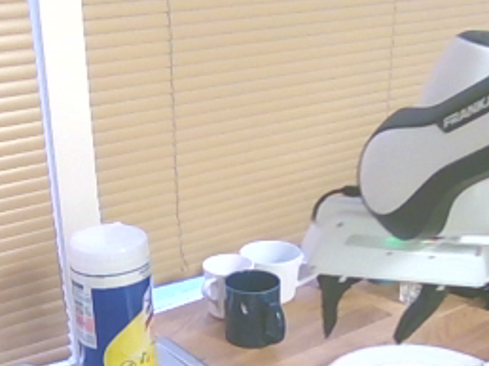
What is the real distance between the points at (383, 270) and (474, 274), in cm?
9.4
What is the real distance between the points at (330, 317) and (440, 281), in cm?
11.7
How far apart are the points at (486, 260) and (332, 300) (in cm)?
15.5
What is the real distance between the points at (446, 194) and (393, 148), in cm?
5.6
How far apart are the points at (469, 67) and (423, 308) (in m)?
0.282
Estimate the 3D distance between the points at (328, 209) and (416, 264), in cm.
11.1
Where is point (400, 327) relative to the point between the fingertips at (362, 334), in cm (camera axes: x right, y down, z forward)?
4.2, -0.9, -0.3
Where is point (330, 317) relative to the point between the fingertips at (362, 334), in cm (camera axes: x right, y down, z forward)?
-4.4, -2.1, -3.3
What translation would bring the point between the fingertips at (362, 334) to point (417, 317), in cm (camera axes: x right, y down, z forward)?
5.0, -2.1, -3.1
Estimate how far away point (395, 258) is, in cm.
74.3
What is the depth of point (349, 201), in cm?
71.6
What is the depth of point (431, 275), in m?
0.758
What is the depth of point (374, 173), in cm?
57.0
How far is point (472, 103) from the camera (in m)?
0.494
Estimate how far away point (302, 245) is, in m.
0.758
